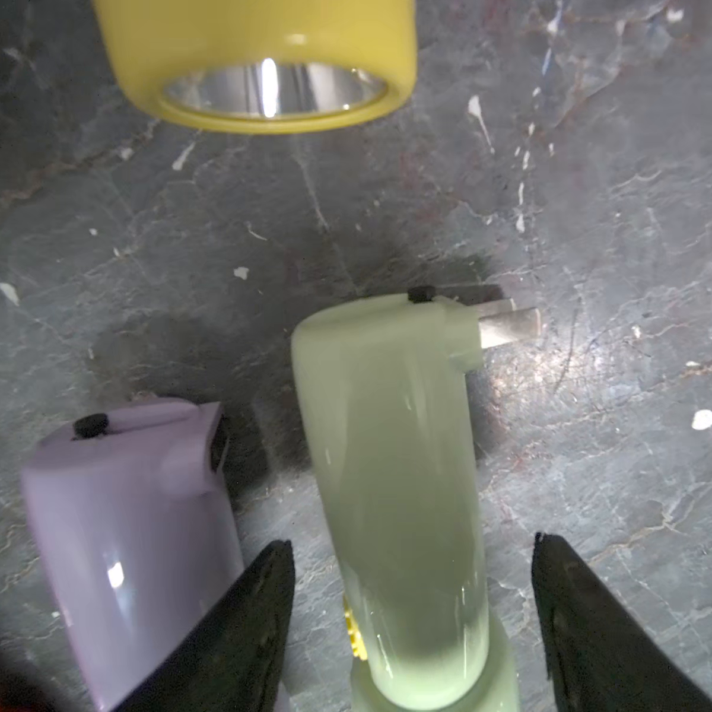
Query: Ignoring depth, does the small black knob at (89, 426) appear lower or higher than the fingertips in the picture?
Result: higher
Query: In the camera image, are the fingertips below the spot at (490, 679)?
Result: no
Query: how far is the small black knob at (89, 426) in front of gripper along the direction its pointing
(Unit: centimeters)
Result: 0.9
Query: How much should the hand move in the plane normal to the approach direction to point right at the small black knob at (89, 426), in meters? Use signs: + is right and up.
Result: [-0.073, 0.032]
